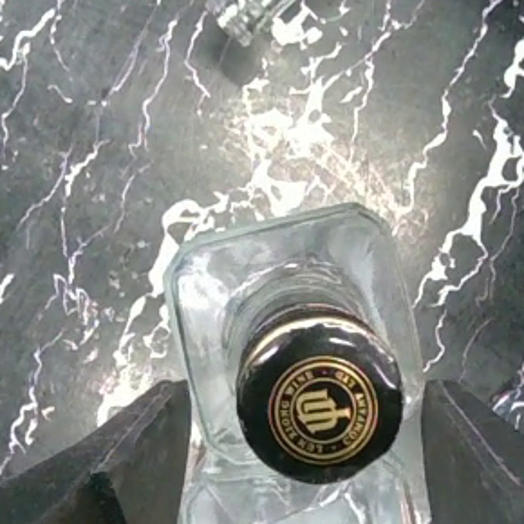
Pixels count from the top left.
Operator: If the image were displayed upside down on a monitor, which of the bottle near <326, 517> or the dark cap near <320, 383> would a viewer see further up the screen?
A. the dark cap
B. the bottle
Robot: B
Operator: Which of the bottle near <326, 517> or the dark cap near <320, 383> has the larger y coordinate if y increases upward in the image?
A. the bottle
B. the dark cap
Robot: B
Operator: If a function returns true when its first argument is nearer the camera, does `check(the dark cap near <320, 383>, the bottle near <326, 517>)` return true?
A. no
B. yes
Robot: B
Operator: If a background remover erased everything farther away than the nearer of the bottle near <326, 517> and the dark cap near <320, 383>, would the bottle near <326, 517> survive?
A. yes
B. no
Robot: B
